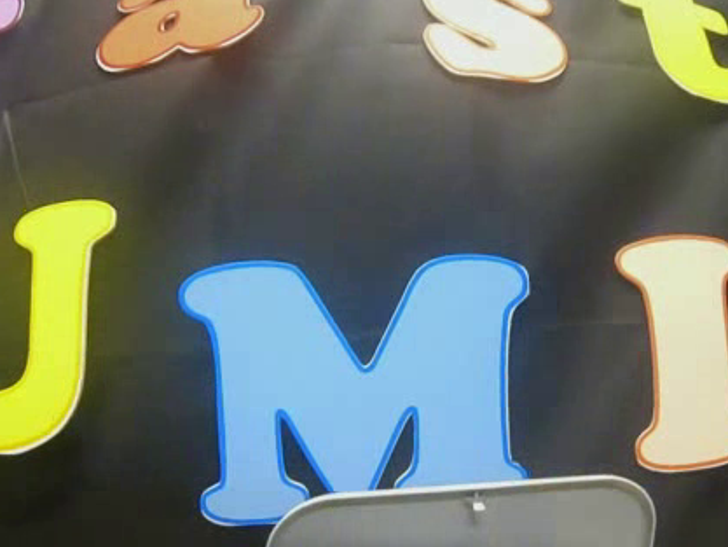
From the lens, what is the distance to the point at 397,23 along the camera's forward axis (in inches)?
25.61

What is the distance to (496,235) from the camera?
58.1 cm

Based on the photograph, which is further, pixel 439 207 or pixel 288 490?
pixel 439 207

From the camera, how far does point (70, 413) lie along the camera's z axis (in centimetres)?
49.9

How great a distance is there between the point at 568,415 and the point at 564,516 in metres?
0.325

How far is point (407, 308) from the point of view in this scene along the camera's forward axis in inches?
21.84

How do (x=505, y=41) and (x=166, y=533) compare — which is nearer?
(x=166, y=533)

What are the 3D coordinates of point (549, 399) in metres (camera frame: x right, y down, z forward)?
(0.192, 0.143, 0.539)

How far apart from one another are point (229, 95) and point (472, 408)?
0.477m

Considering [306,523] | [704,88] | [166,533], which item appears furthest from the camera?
[704,88]

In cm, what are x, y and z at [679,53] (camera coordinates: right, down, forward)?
(43.0, -38.6, 65.0)

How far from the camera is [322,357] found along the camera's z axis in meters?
0.539

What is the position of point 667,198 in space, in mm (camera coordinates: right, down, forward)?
(359, -119, 599)

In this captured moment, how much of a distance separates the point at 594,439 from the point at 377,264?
0.310 meters

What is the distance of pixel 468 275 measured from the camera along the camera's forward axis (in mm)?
566

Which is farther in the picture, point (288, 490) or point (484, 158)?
point (484, 158)

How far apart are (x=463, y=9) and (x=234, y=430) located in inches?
25.19

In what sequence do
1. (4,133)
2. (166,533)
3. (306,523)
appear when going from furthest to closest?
(4,133), (166,533), (306,523)

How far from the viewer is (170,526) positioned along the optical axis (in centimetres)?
49.1

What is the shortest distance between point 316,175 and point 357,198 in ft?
0.171

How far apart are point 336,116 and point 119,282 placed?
307mm

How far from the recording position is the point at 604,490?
0.775ft

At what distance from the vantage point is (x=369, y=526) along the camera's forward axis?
0.739ft
